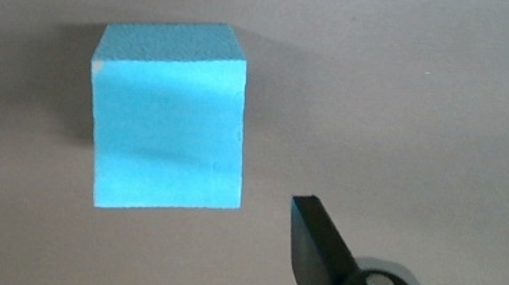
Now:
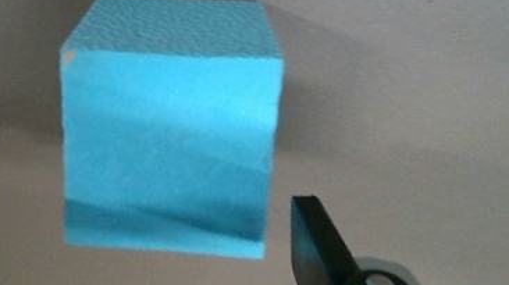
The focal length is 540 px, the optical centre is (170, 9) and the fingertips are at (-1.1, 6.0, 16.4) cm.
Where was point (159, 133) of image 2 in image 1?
[162, 119]
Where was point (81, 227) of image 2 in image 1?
[107, 193]
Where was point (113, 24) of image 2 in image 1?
[123, 43]
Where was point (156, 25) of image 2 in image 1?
[155, 43]
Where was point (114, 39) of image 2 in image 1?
[127, 53]
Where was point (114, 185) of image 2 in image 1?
[131, 159]
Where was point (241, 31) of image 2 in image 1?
[216, 45]
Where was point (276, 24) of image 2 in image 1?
[241, 40]
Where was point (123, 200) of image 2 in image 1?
[137, 170]
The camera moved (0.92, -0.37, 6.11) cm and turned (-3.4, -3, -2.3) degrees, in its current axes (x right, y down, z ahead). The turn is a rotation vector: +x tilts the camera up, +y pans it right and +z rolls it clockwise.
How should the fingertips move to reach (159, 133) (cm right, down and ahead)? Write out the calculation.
In image 1: (162, 119)
Lens distortion: small
Corrected for the turn = (162, 119) rotated by (3.4, 3, 2.3) degrees = (186, 86)
Disparity in y = 86 − 133 = -47 px
Pixels from centre = 86 − 9 = 77 px
Depth = (focal length × move down − pixels from centre × move ahead) / disparity = (540 × (-0.37) − 77 × 6.11) / (-47) = (-199.8 − 470.47) / (-47) = -670.27 / (-47) = 14.3 cm
Right of the camera = (x − centre x) × depth / focal length = (159 − 170) × 14.3 / 540 = -0.3 cm
Down from the camera = (y − centre y) × depth / focal length = (133 − 9) × 14.3 / 540 = 3.3 cm
From the fingertips = (right, down, depth) − fingertips = (-0.3, 3.3, 14.3) − (-1.1, 6.0, 16.4) = (0.8, -2.7, -2.1) cm
Between the fingers? no
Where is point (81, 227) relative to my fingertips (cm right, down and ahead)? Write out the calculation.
In image 1: (107, 193)
Lens distortion: small
Corrected for the turn = (107, 193) rotated by (3.4, 3, 2.3) degrees = (130, 155)
Disparity in y = 155 − 227 = -72 px
Pixels from centre = 155 − 9 = 146 px
Depth = (focal length × move down − pixels from centre × move ahead) / disparity = (540 × (-0.37) − 146 × 6.11) / (-72) = (-199.8 − 892.06) / (-72) = -1091.86 / (-72) = 15.2 cm
Right of the camera = (x − centre x) × depth / focal length = (81 − 170) × 15.2 / 540 = -2.5 cm
Down from the camera = (y − centre y) × depth / focal length = (227 − 9) × 15.2 / 540 = 6.1 cm
From the fingertips = (right, down, depth) − fingertips = (-2.5, 6.1, 15.2) − (-1.1, 6.0, 16.4) = (-1.4, 0.1, -1.2) cm
Between the fingers? yes
